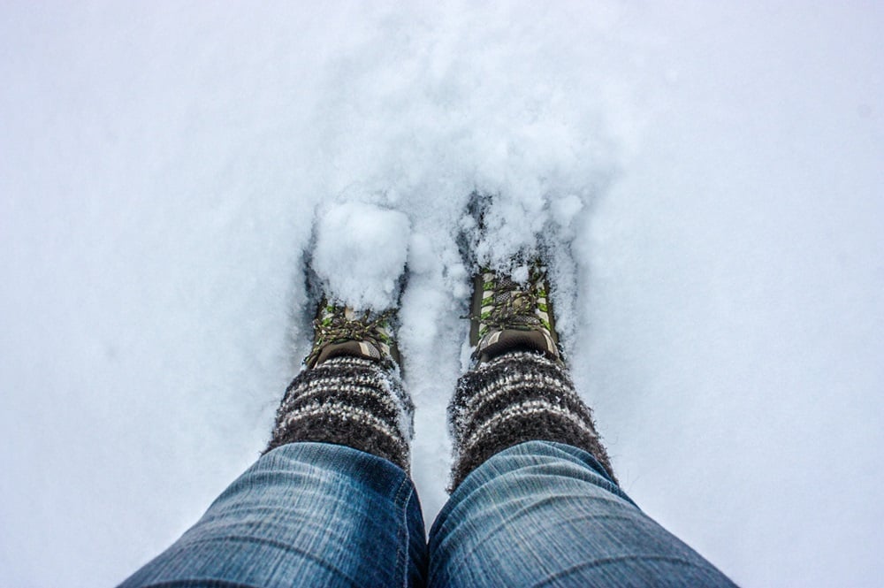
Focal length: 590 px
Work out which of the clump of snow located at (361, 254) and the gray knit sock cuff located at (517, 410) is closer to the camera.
The gray knit sock cuff
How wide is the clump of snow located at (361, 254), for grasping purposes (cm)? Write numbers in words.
Eleven centimetres
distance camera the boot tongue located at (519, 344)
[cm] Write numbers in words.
Sixty-two centimetres
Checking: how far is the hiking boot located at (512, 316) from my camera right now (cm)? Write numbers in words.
Sixty-six centimetres
